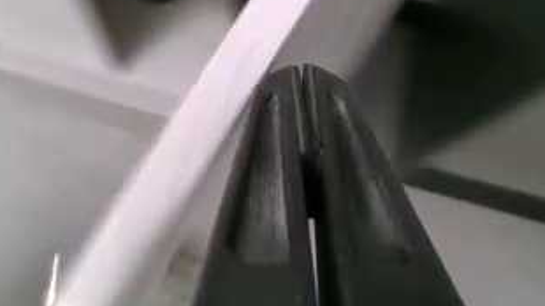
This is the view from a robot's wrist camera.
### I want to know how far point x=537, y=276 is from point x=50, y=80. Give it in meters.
Around 0.895 metres, point to point.

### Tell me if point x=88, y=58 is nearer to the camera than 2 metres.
Yes.

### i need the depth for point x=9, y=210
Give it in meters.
Point x=9, y=210 sits about 0.949 metres away.

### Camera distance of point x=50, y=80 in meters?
Depth: 0.956 metres.

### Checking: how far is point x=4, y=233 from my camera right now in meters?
It's roughly 0.944 metres from the lens.

